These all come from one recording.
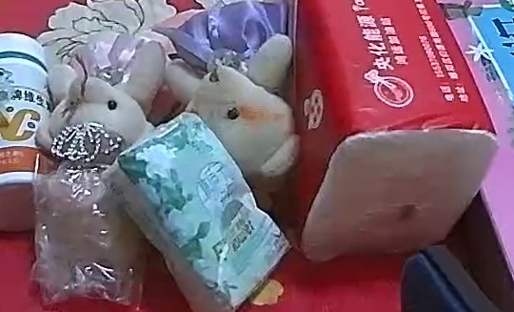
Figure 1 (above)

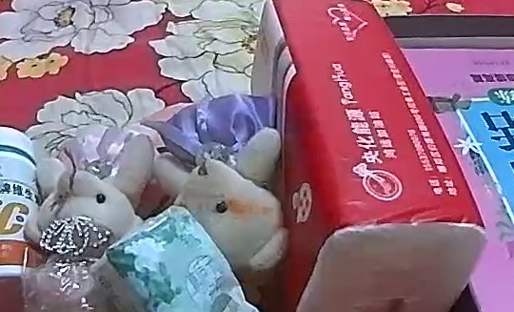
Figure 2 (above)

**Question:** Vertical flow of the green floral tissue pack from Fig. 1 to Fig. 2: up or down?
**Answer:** down

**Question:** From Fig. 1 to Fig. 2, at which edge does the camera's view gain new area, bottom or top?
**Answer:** top

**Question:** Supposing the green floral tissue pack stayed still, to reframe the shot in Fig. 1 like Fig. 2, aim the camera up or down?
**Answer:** up

